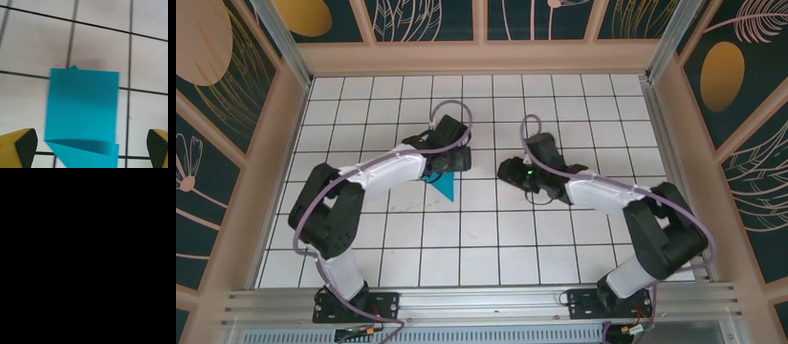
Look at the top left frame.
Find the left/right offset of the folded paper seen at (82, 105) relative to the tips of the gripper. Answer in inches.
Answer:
0.5 in left
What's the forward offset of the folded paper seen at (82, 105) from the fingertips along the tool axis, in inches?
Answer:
3.3 in
